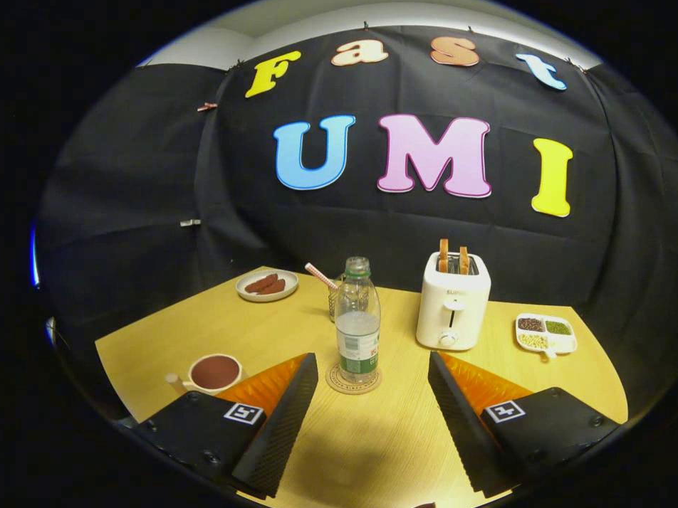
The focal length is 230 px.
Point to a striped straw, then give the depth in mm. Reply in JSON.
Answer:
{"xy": [317, 272], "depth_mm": 446}

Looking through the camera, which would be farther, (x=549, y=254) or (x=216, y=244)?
(x=216, y=244)

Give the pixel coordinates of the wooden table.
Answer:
(369, 438)

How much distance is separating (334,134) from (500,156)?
0.536 meters

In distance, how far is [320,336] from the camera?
453 mm

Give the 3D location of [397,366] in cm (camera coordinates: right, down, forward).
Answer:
(8.6, 20.3, 32.0)

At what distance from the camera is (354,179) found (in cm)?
71.3

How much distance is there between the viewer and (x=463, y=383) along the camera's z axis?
89 mm

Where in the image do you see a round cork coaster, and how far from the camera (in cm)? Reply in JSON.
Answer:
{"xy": [352, 380], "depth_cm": 28.0}

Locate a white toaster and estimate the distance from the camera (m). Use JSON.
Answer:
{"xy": [453, 302], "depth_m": 0.332}

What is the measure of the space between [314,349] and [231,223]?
87.2 cm

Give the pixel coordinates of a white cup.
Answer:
(214, 373)

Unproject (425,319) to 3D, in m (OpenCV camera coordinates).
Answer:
(0.148, 0.132, 0.371)

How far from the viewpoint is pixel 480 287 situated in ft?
1.037

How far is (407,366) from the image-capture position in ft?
1.036

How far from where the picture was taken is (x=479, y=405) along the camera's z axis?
0.065 m

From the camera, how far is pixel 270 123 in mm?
803

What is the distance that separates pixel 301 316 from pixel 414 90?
32.99 inches

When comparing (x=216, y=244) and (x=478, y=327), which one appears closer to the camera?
(x=478, y=327)

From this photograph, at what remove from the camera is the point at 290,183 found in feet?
2.717

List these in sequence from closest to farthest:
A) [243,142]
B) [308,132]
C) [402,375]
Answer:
1. [402,375]
2. [308,132]
3. [243,142]

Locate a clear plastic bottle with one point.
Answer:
(357,321)

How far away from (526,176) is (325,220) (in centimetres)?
67.3
